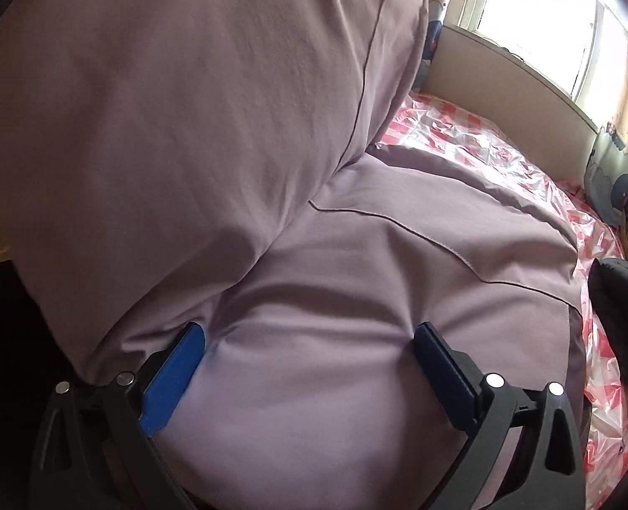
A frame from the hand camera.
Find the depth of pixel (430, 312).
A. 13.5 centimetres B. 24.0 centimetres
=> A
Find the depth of pixel (368, 304).
A. 19.2 centimetres B. 13.0 centimetres C. 28.2 centimetres
=> B
Find the depth of pixel (397, 117).
A. 31.6 centimetres B. 64.0 centimetres
=> B
Find the depth of pixel (347, 387).
A. 5.4 centimetres B. 10.9 centimetres
=> B
